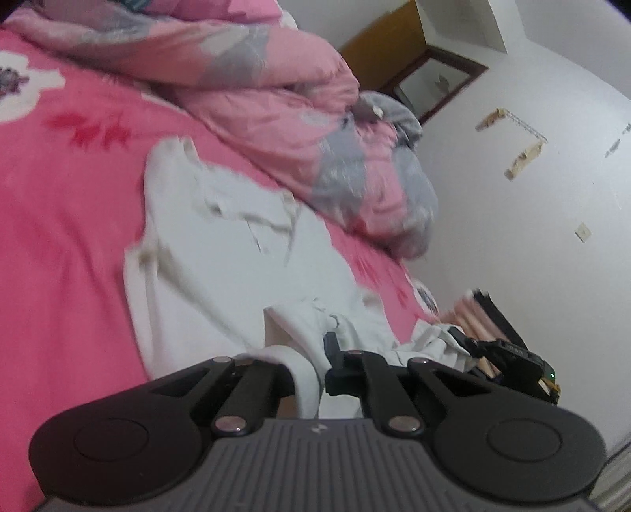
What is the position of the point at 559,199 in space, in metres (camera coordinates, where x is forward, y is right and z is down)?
(1.248, 1.407, -0.412)

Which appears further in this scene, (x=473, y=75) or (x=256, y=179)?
(x=473, y=75)

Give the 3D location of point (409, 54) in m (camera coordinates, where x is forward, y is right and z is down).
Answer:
(2.147, 0.872, -2.056)

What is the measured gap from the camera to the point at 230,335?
22.2cm

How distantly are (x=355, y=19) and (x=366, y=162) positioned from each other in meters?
2.192

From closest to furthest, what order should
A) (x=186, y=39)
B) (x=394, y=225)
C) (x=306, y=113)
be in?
(x=186, y=39)
(x=306, y=113)
(x=394, y=225)

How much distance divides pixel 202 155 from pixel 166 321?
34.7 cm

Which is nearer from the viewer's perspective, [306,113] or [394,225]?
[306,113]

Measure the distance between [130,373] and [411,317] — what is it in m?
0.658

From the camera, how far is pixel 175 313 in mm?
186

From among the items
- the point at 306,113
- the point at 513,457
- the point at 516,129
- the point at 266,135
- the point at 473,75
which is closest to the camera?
the point at 513,457

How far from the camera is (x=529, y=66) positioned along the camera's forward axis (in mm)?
1422

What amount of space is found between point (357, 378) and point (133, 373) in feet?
0.442

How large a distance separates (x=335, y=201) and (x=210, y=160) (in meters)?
0.311

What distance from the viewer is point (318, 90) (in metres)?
0.715

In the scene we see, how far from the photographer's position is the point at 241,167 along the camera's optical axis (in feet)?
1.676

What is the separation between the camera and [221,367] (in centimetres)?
9.0

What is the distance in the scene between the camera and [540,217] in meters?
1.314

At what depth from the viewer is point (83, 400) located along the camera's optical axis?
10.8 cm

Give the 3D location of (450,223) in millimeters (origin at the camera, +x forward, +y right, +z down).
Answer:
(1690, 831, -291)

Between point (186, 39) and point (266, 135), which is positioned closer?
point (186, 39)

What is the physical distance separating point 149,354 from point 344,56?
2562mm

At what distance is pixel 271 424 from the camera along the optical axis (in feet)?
0.198
